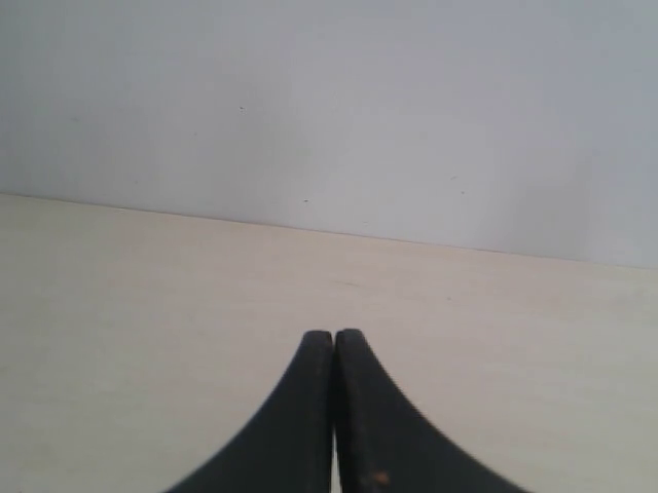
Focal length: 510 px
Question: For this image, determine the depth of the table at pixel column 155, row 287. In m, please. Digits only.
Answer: 0.560

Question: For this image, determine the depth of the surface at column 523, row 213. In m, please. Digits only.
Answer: 0.687

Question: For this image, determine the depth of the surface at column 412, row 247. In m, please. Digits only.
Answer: 0.703

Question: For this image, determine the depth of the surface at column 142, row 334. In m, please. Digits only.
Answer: 0.481

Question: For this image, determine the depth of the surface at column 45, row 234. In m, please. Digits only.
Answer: 0.652

